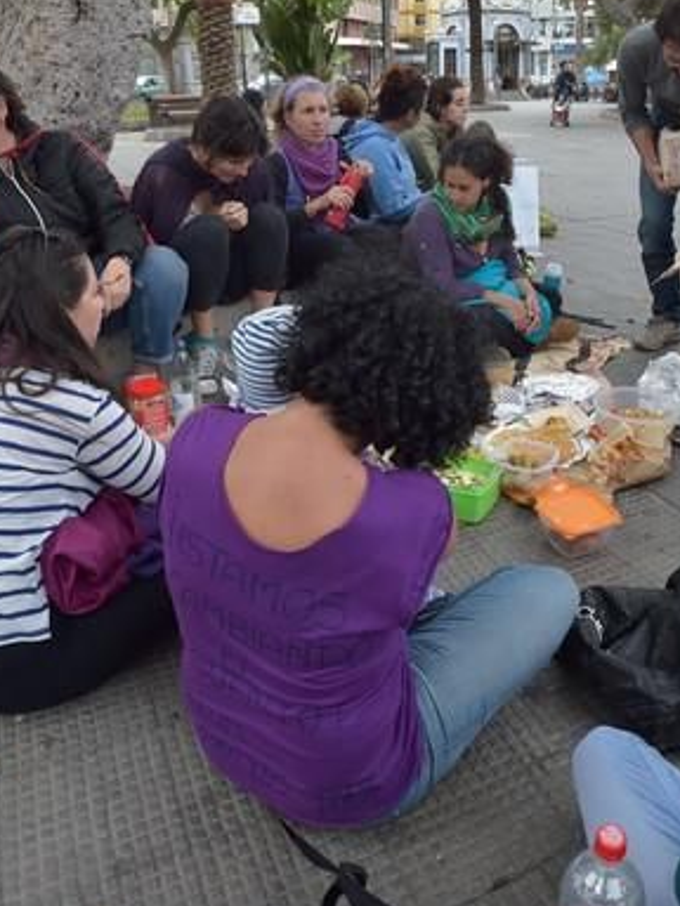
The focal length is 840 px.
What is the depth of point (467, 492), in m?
3.088
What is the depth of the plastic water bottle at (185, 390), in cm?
408.0
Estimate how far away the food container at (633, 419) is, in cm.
354.3
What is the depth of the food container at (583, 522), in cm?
291.2
